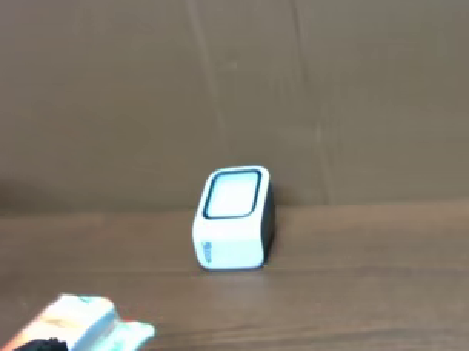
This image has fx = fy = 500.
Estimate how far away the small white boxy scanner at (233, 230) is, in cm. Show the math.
True span ≈ 13.7 cm
Edge pixels: (233, 168), (233, 268)
Span in the image = 268 − 168 = 100 px
Depth = focal length × true span ÷ span in the image = 500 × 13.7 ÷ 100 = 68.5 cm
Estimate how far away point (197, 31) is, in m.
0.67
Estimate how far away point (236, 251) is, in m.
0.62
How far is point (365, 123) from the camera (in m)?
0.68
